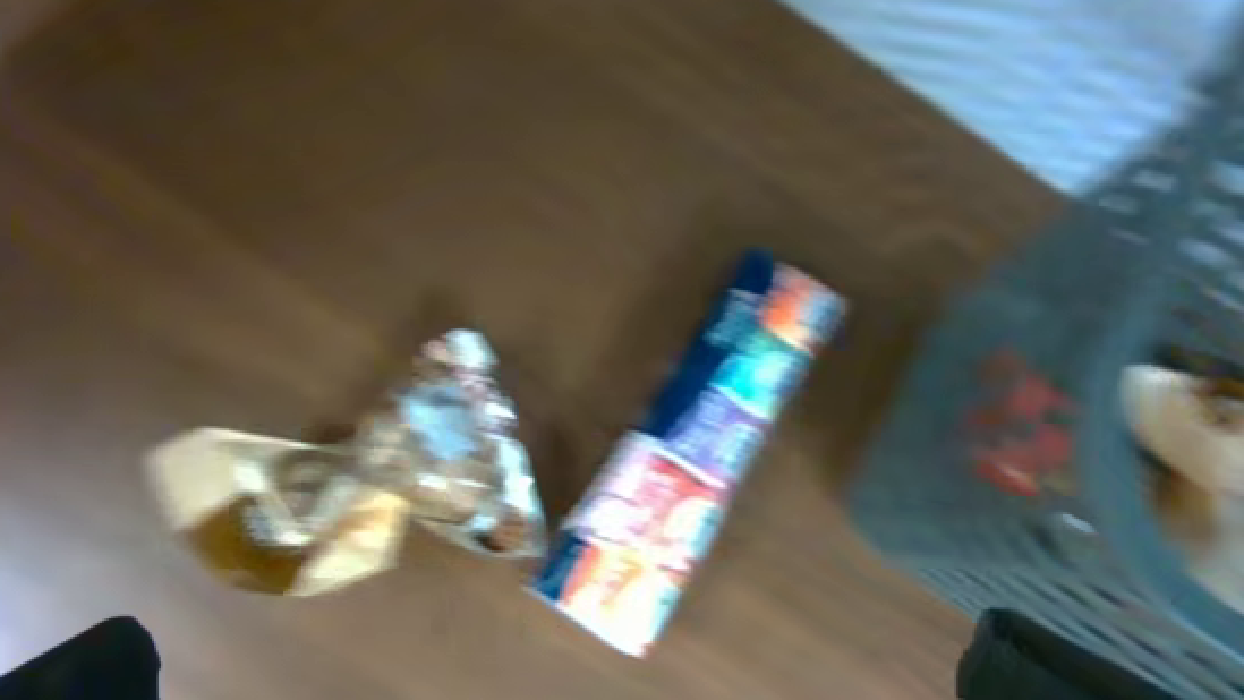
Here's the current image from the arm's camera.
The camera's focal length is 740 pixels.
**Question:** how wide would u say the colourful tissue pack at (640, 531) is
**Answer:** ~68 millimetres

**Question:** Next: overall length of the colourful tissue pack at (640, 531).
**Answer:** ~262 millimetres

**Question:** Looking at this photo, what's the depth of the colourful tissue pack at (640, 531)?
**Answer:** ~431 millimetres

